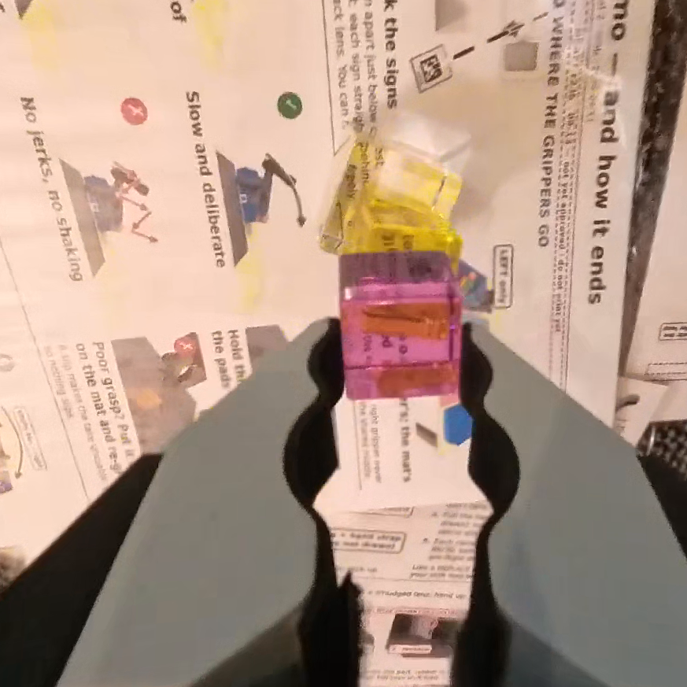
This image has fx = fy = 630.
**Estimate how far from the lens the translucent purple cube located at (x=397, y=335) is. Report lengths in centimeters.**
roughly 12.8 cm

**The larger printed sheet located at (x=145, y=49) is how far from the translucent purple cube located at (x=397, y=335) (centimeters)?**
roughly 15.3 cm

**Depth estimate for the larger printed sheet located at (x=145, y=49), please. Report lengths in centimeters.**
roughly 22.4 cm

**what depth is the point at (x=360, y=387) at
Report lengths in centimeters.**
roughly 13.2 cm

